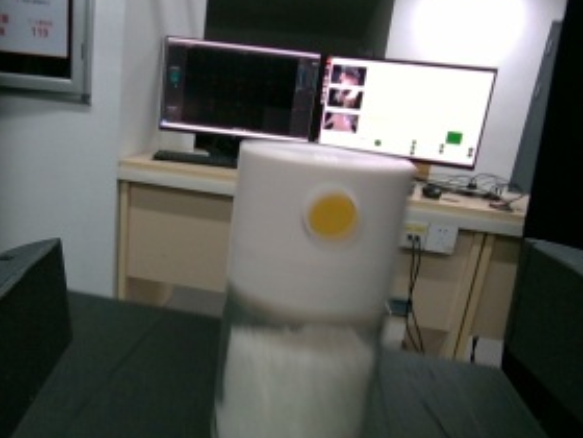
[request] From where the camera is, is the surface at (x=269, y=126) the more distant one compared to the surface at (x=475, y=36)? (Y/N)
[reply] N
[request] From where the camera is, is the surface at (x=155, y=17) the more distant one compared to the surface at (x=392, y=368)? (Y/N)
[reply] Y
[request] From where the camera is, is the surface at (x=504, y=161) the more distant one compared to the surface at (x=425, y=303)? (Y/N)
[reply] Y
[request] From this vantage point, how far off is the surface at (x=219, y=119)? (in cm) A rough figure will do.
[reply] 176 centimetres
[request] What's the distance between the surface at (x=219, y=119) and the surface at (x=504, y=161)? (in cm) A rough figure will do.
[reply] 260 centimetres
